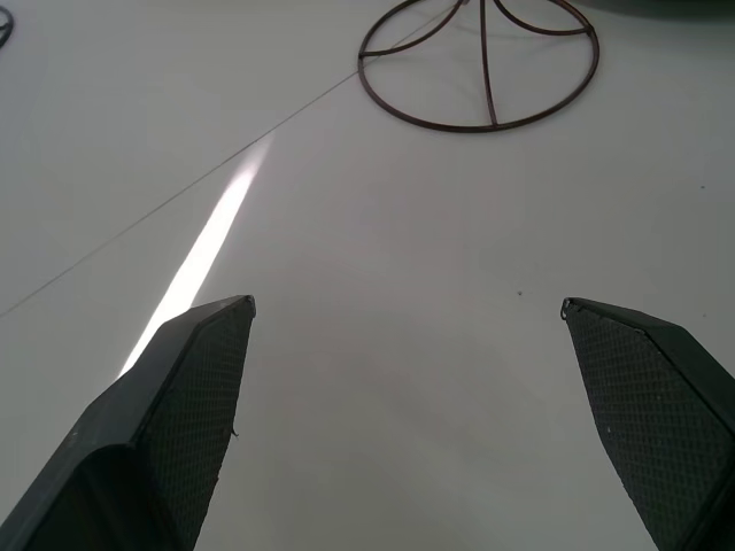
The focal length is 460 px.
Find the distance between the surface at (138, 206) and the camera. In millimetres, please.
275
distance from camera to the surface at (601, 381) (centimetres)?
8.8
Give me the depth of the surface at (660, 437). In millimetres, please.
70
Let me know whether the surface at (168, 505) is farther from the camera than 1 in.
Yes.
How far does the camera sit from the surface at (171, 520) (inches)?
2.5
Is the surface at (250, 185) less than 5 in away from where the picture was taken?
No.
